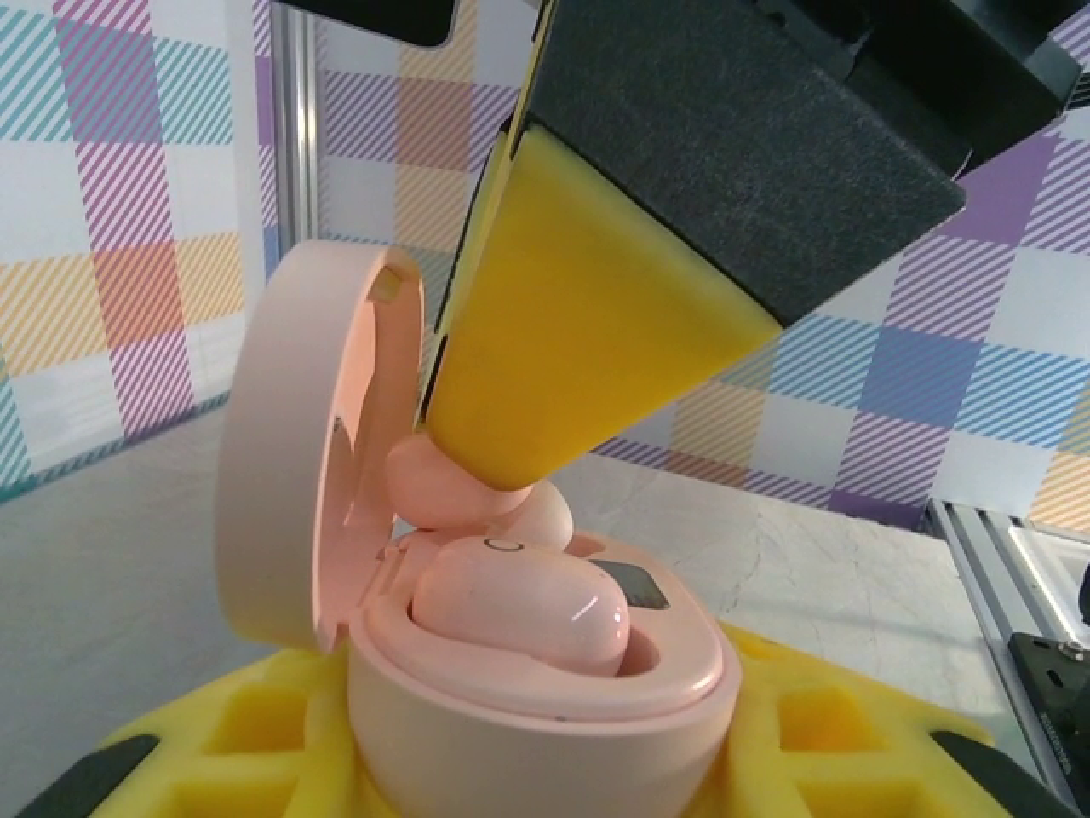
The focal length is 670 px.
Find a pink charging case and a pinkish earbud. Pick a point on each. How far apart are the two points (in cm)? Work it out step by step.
Pink charging case: at (467, 731), depth ≈ 5.3 cm
Pinkish earbud: at (489, 592), depth ≈ 6.4 cm
Offset across the image ≈ 0.8 cm
Depth offset = 6.4 - 5.3 = 1.1 cm
Distance = √(offset across the image² + depth offset²) = √(0.8² + 1.1²) = 1.4 cm
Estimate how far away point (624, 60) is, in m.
0.07
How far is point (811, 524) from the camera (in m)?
0.60
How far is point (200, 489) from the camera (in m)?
0.55
